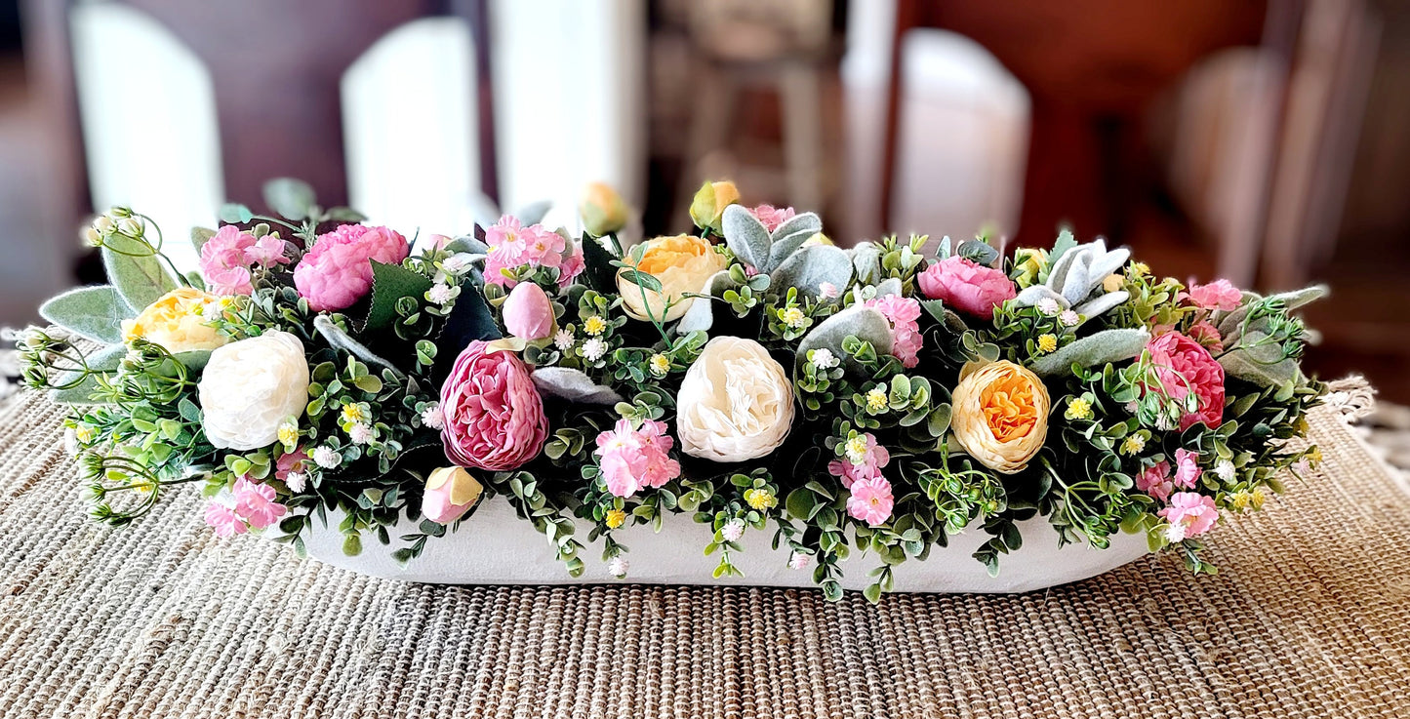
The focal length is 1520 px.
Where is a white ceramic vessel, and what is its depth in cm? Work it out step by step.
Pixel: (688, 564)
Edge pixels: (310, 553), (1146, 553)
Span in the image = 1146 - 310 = 836 px
Actual span ~ 51.2 cm
Depth = focal length * actual span / span in the image = 1520 * 51.2 / 836 = 93.1 cm
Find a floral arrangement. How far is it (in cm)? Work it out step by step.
Pixel: (670, 386)
Edge pixels: (28, 357), (1311, 406)
Span in the image = sqrt((1311 - 28)**2 + (406 - 357)**2) = 1284 px
Actual span ~ 72.5 cm
Depth = focal length * actual span / span in the image = 1520 * 72.5 / 1284 = 85.8 cm
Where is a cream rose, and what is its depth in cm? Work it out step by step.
Pixel: (734, 402)
Edge pixels: (715, 459), (754, 341)
Span in the image = sqrt((754 - 715)**2 + (459 - 341)**2) = 124 px
Actual span ~ 6.7 cm
Depth = focal length * actual span / span in the image = 1520 * 6.7 / 124 = 82.1 cm
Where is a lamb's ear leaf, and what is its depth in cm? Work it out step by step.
Pixel: (1093, 351)
Edge pixels: (1029, 367), (1149, 336)
Span in the image = sqrt((1149 - 1029)**2 + (367 - 336)**2) = 124 px
Actual span ~ 6.8 cm
Depth = focal length * actual span / span in the image = 1520 * 6.8 / 124 = 83.4 cm
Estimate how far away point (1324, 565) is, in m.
1.01
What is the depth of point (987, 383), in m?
0.84
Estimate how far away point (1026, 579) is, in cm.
95.0
